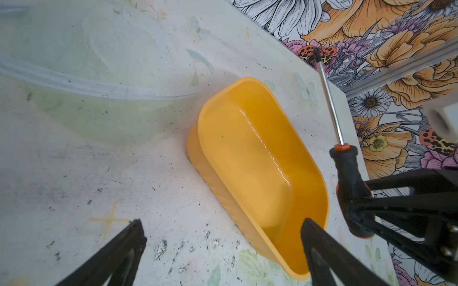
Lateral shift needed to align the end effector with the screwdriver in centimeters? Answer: 14.0 to the right
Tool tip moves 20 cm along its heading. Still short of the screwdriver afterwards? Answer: no
